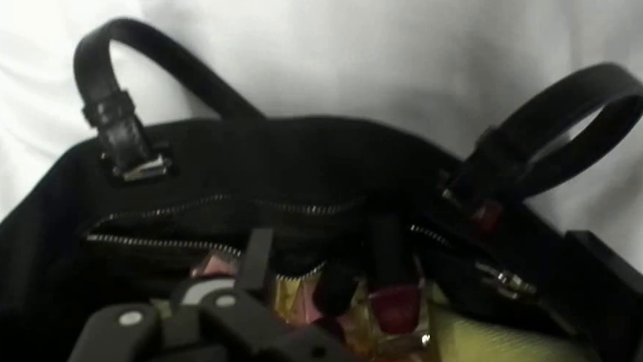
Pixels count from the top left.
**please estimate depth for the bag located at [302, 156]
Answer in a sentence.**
Seen from the camera, the bag located at [302, 156] lies at a depth of 20 cm.

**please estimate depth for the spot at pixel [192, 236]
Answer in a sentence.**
Seen from the camera, the spot at pixel [192, 236] lies at a depth of 24 cm.

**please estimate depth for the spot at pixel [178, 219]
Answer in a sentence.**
Seen from the camera, the spot at pixel [178, 219] lies at a depth of 23 cm.

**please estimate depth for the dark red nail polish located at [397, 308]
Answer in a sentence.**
Seen from the camera, the dark red nail polish located at [397, 308] lies at a depth of 24 cm.

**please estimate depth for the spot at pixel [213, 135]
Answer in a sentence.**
Seen from the camera, the spot at pixel [213, 135] lies at a depth of 20 cm.

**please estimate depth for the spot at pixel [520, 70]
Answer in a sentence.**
Seen from the camera, the spot at pixel [520, 70] lies at a depth of 25 cm.

